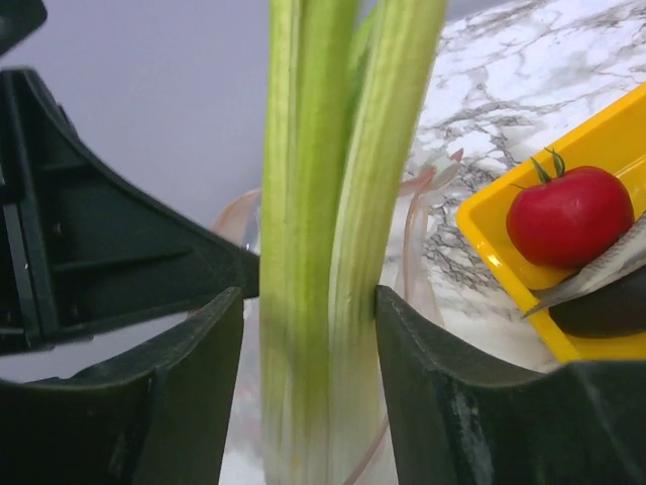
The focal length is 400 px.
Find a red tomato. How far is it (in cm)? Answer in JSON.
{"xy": [566, 219], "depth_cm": 25.6}
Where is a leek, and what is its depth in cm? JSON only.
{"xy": [346, 88], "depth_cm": 12.0}
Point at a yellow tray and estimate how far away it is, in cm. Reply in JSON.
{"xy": [609, 141], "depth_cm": 29.9}
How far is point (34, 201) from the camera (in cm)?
13.2
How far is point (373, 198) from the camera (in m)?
0.127
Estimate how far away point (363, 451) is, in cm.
15.7
